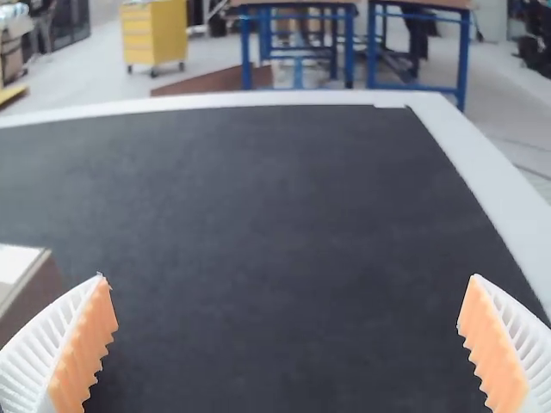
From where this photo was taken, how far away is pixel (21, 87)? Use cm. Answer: Pixel (21, 87) sits about 484.6 cm away.
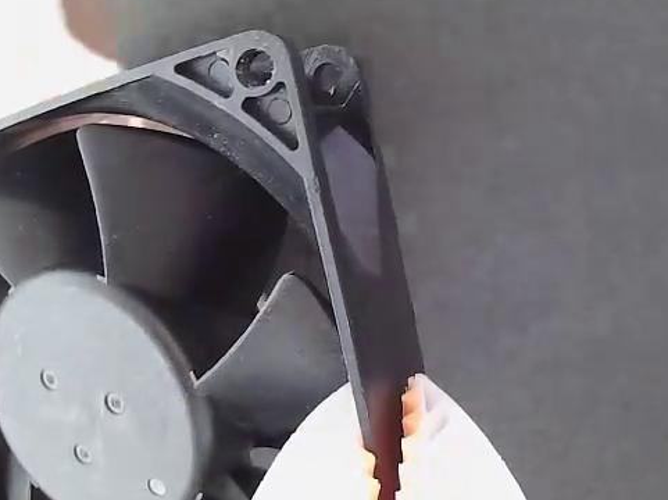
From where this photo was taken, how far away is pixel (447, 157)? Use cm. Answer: Pixel (447, 157) sits about 33.8 cm away.
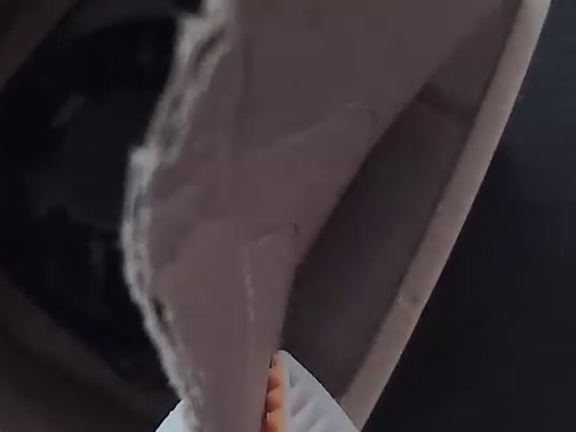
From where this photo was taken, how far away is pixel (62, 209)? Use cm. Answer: Pixel (62, 209) sits about 21.2 cm away.
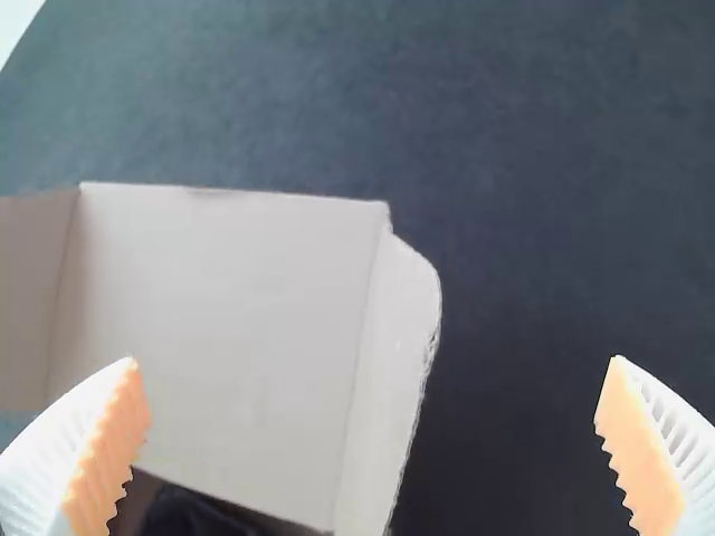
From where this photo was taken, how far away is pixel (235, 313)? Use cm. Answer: Pixel (235, 313) sits about 24.0 cm away.
